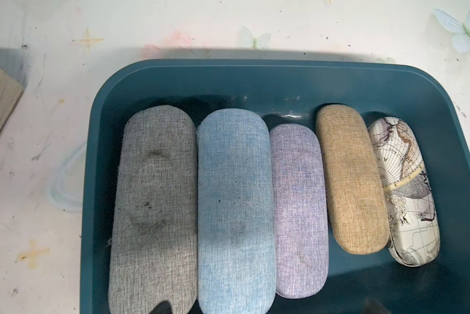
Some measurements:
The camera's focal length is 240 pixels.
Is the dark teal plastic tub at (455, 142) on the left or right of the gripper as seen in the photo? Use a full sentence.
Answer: Relative to my fingers, the dark teal plastic tub at (455, 142) is on my right.
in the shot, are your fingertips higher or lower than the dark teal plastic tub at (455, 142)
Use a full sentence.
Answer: The fingertips are lower in the shot.
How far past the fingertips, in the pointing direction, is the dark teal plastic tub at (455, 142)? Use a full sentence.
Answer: The remaining forward travel before the fingers are even with the dark teal plastic tub at (455, 142) is 173 mm.
